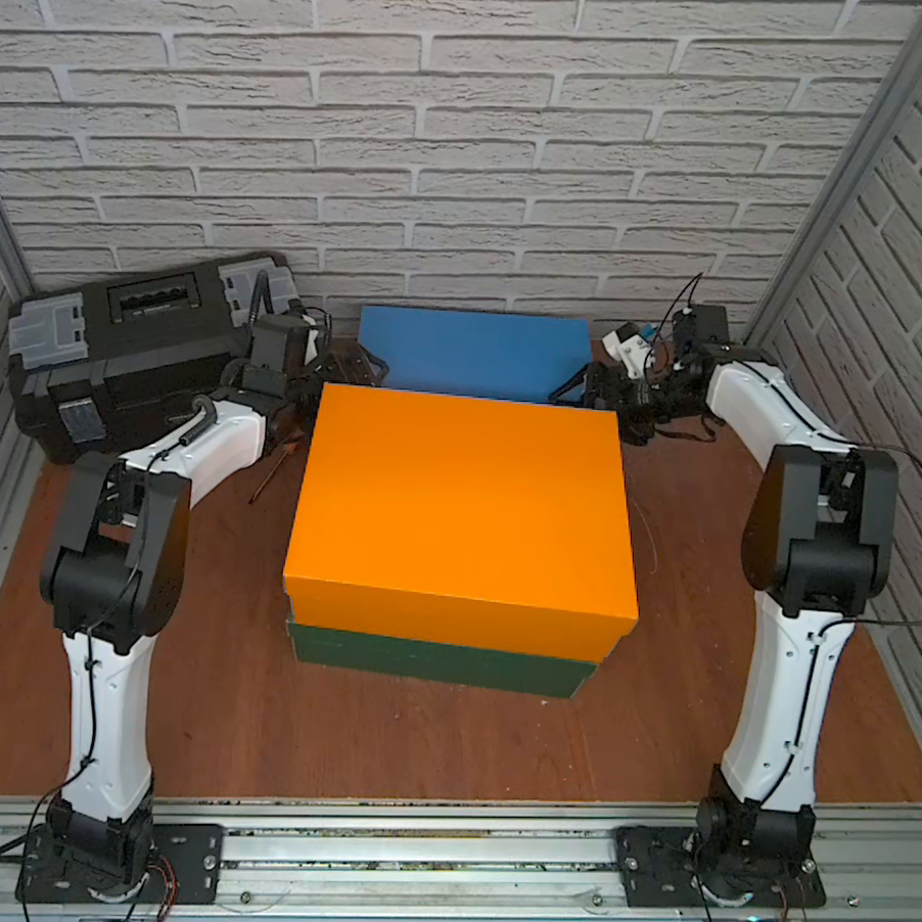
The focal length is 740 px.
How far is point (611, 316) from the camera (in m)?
1.23
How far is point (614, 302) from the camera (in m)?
1.22
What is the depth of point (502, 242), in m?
1.14
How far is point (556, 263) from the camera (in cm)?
115.9
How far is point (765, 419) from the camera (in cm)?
67.6
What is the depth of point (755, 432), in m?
0.69
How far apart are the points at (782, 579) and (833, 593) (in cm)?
4.7
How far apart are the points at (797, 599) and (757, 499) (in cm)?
8.6
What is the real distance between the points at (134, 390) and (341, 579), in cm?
42.1
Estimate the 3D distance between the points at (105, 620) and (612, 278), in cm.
92.9
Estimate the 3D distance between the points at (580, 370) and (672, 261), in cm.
34.8
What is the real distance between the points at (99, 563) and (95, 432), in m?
0.47
